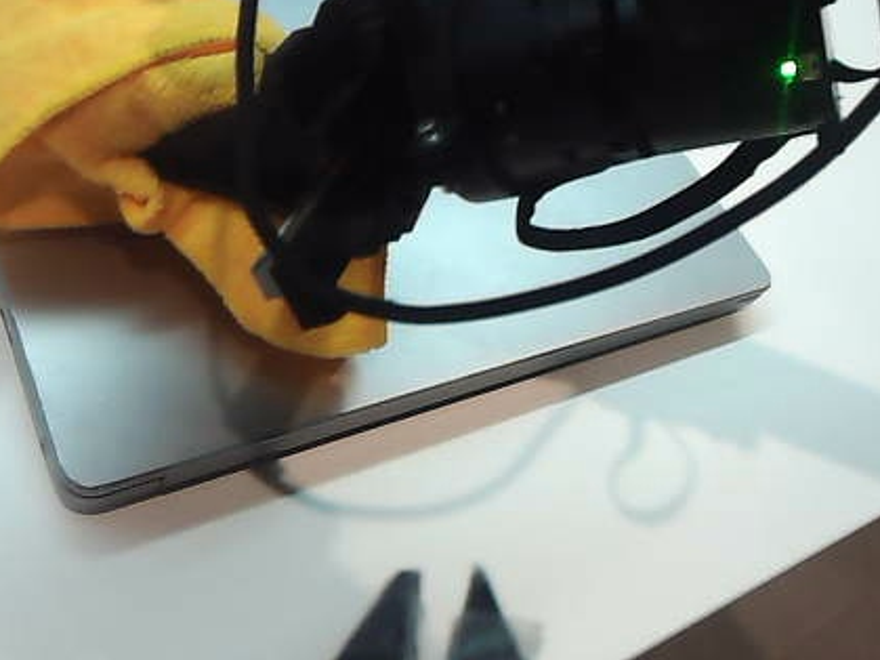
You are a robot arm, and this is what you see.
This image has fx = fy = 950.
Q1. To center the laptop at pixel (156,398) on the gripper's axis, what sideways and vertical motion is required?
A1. You'd move 0.11 meters left and 0.11 meters down.

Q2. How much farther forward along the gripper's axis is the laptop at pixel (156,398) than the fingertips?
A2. Around 0.17 meters forward.

